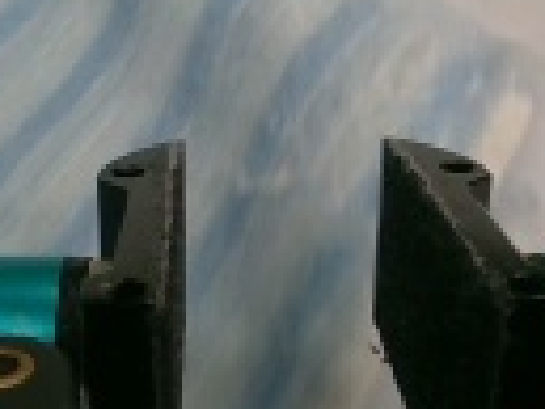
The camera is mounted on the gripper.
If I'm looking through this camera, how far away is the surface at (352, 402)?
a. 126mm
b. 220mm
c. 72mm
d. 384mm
a.
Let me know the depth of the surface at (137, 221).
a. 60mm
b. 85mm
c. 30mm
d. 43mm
b.
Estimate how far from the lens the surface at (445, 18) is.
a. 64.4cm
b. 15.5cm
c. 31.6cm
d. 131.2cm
b.
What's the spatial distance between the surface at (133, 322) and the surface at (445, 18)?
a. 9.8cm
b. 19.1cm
a.
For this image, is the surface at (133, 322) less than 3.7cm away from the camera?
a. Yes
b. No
b.
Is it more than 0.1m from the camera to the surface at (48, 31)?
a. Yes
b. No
a.
